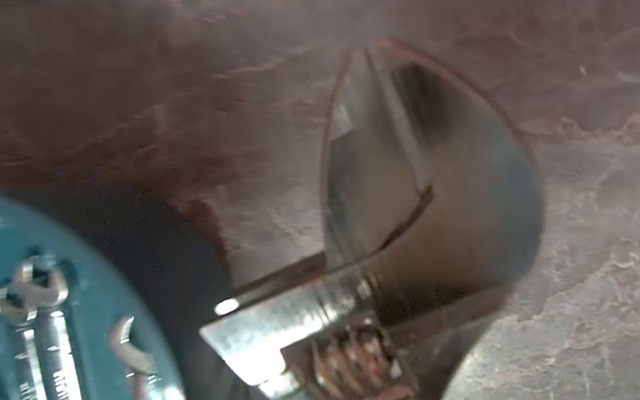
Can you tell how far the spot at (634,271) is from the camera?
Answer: roughly 5.5 inches
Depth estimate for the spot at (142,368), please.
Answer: roughly 7.3 inches
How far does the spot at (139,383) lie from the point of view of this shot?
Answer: roughly 7.3 inches
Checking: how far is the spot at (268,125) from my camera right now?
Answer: roughly 6.2 inches
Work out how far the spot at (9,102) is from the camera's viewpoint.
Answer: roughly 6.8 inches
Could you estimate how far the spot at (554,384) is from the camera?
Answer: roughly 6.0 inches
